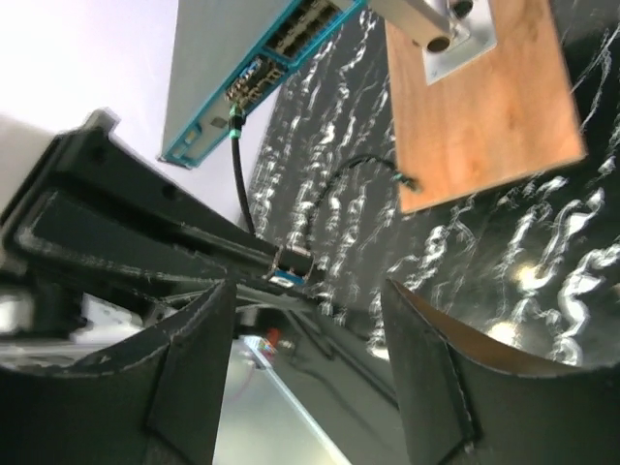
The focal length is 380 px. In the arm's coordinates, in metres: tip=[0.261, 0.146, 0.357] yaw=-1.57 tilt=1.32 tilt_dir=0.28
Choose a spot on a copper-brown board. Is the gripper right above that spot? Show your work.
Copper-brown board: pixel (496, 123)
Spot straight below the gripper: (564, 331)
Gap right in the image ≈ -0.019 m
Gap up in the image ≈ 0.241 m
Image right, in the arm's axes = (cos(yaw), sin(yaw)) = (cos(-1.57), sin(-1.57)) = (0.001, -1.000)
Image up, in the arm's axes = (-sin(yaw), cos(yaw)) = (1.000, 0.001)
Move = gap right · image right + gap up · image up = -0.019 · (0.001, -1.000) + 0.241 · (1.000, 0.001) = (0.241, 0.019) m
New position = tip + move = (0.261, 0.146) + (0.241, 0.019) = (0.502, 0.165) m
Length of the move = √(0.241² + 0.019²) = 0.242 m
Lined up (within 0.02 m)? 0.242 ≥ 0.02, so no
